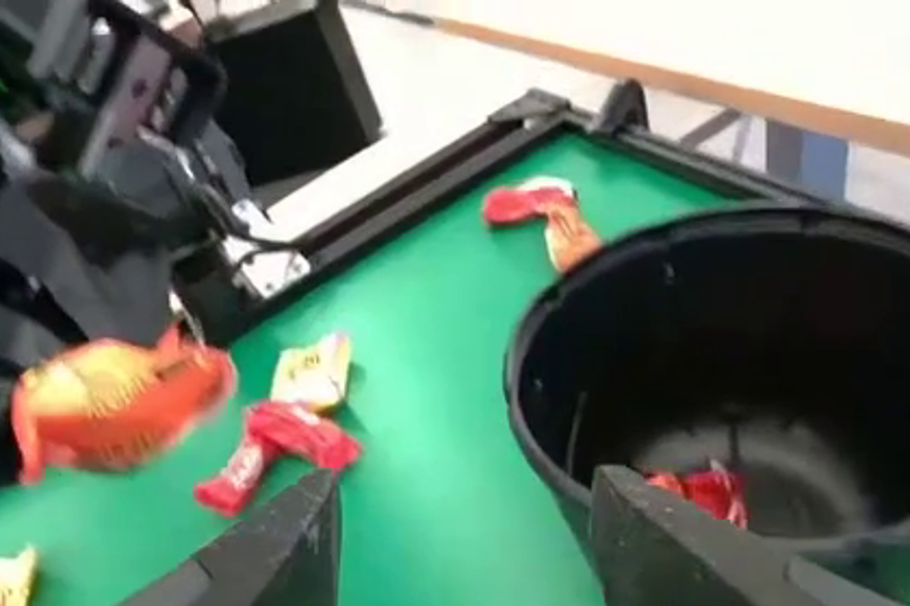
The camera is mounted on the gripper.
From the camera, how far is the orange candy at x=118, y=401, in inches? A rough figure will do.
Its depth is about 7 in.
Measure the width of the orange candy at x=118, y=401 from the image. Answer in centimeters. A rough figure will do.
Just about 3 cm.
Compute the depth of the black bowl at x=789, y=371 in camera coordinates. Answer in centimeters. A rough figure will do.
It's about 35 cm away.
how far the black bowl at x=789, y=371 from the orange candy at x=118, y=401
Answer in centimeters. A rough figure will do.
Somewhere around 32 cm.
